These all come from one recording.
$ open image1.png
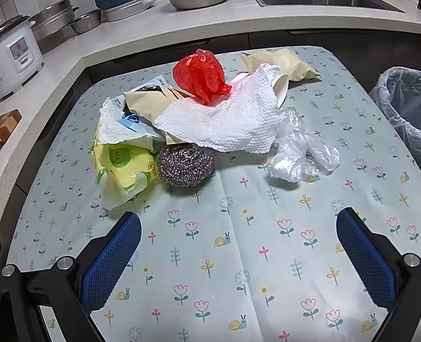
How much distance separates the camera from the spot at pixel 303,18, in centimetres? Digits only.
50.8
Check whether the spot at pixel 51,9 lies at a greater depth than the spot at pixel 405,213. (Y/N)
Y
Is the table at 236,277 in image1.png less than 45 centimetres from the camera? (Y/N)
Y
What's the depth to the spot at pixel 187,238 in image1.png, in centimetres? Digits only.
27.5
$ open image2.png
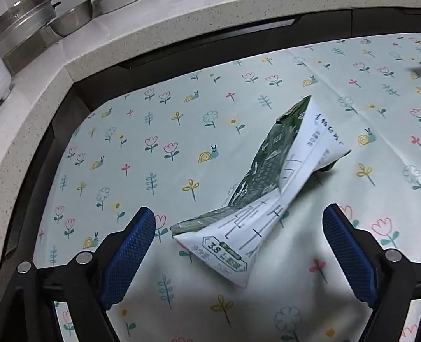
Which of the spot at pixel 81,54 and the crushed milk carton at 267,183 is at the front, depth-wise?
crushed milk carton at 267,183
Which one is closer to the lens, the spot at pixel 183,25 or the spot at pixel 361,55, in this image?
spot at pixel 361,55
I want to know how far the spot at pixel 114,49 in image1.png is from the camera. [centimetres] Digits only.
58.2
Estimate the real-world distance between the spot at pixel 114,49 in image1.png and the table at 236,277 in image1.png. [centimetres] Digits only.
64.4
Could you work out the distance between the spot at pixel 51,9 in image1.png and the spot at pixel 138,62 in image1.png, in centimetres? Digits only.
56.9
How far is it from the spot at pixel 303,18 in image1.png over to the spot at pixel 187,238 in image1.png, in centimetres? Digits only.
60.1
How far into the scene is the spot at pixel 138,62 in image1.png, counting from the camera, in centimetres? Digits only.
61.5
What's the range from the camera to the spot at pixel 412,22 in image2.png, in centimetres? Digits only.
26.4
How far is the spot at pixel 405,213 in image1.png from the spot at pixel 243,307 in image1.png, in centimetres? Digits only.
22.0
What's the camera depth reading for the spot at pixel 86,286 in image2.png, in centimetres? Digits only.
6.4
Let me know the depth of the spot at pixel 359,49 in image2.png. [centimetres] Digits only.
23.8
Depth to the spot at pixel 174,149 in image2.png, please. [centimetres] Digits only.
22.8
